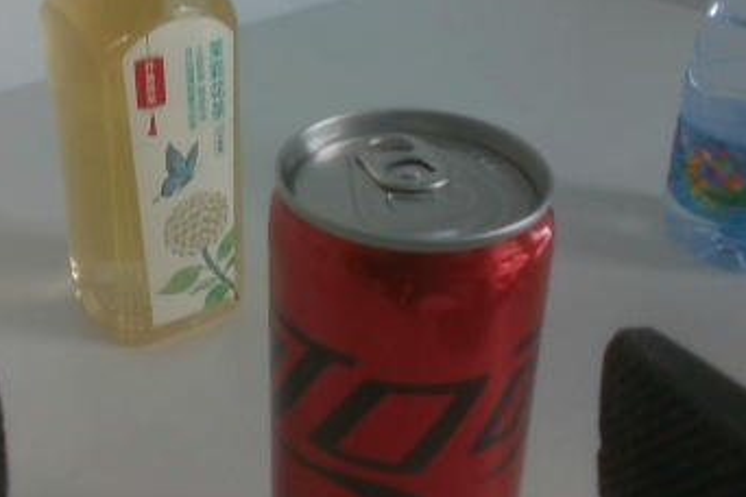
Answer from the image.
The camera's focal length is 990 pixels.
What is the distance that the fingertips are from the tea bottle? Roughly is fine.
About 22 cm.
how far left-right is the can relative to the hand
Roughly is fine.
Right 2 cm.
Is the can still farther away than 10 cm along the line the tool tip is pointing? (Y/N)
N.
